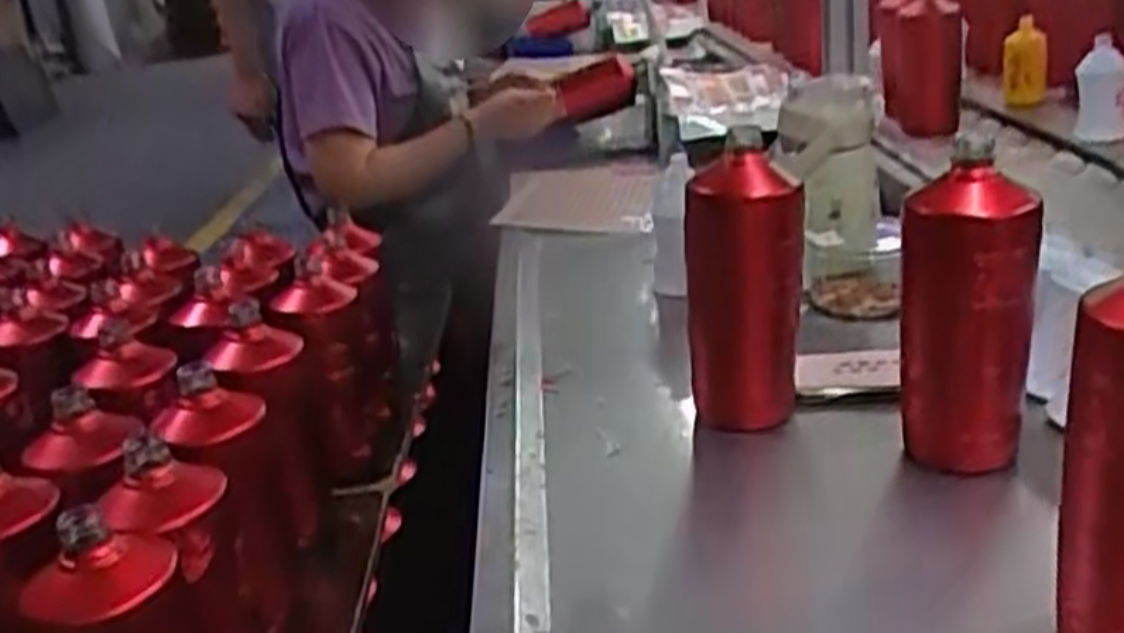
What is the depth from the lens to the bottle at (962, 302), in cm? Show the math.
Edges: (973, 131), (966, 474)
Physical span across the view ≈ 22.7 cm
Span in the image = √((973 − 966)² + (474 − 131)²) = 343 px
Focal length ≈ 1100 px
Distance from the camera = focal length × physical span ÷ span in the image = 1100 × 22.7 ÷ 343 = 72.8 cm
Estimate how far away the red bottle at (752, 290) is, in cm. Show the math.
Edges: (743, 151), (743, 431)
Physical span across the view ≈ 21.0 cm
Span in the image = 431 − 151 = 280 px
Distance from the camera = focal length × physical span ÷ span in the image = 1100 × 21.0 ÷ 280 = 82.5 cm
